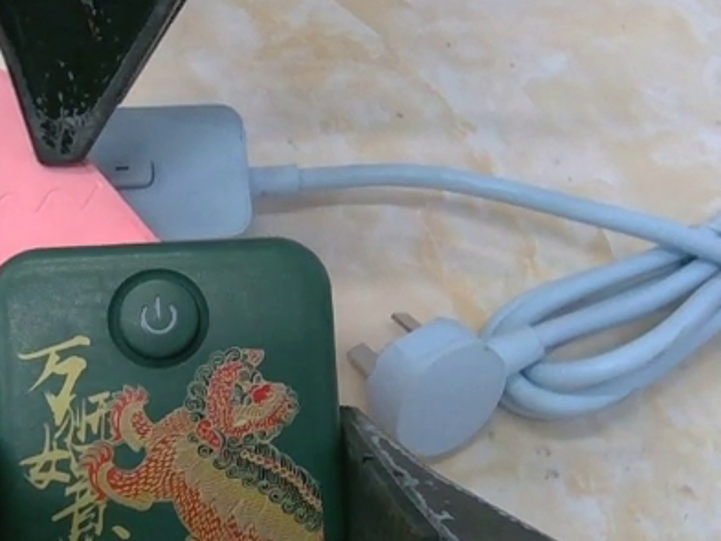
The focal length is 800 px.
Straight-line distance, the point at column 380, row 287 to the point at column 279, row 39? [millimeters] approx. 121 mm
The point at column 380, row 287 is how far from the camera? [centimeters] approx. 26.4 cm
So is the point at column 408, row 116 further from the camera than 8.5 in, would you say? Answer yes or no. yes
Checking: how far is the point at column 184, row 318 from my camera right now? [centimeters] approx. 11.9 cm
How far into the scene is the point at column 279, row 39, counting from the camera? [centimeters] approx. 32.3 cm
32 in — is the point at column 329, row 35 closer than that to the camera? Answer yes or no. yes
